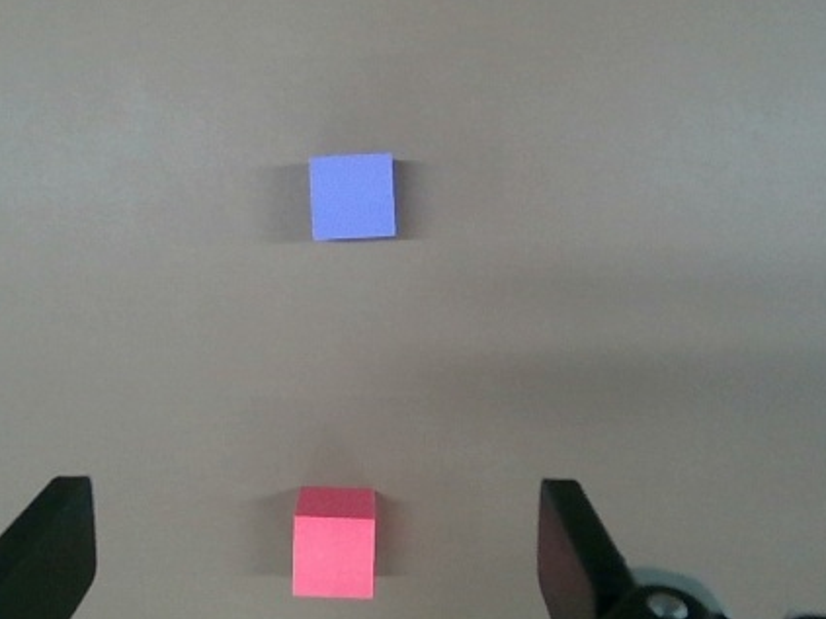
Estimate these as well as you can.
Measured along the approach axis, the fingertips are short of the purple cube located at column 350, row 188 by 0.393 meters.
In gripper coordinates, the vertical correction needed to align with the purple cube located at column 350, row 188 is 0.063 meters up.
